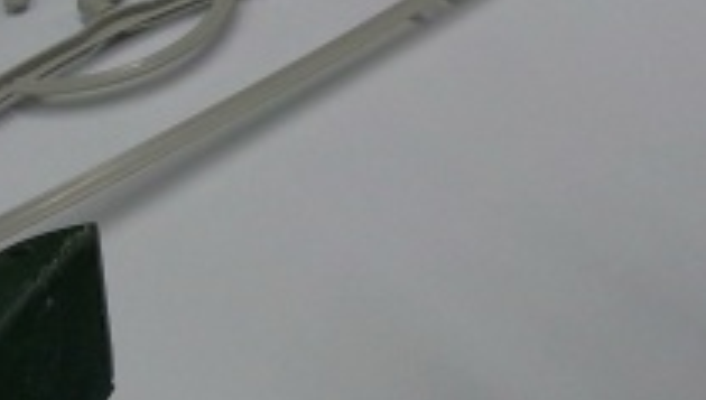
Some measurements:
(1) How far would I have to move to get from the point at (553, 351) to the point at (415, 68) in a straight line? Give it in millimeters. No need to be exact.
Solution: Around 148 millimetres.
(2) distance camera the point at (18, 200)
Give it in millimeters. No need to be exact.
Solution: Around 283 millimetres.
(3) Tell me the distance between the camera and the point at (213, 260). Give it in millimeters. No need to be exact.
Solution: Around 258 millimetres.
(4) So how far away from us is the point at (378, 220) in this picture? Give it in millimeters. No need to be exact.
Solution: Around 266 millimetres.
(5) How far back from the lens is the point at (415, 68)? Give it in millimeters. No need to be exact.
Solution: Around 324 millimetres.
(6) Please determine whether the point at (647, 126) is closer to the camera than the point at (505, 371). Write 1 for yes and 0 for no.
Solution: 0
